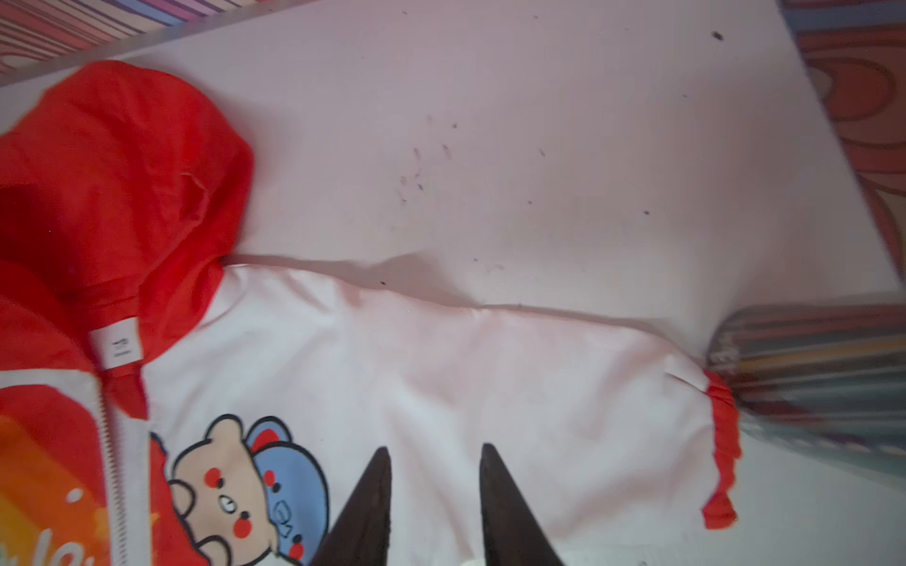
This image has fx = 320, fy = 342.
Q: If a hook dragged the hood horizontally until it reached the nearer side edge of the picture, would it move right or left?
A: left
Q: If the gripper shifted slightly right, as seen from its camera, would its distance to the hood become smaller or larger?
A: larger
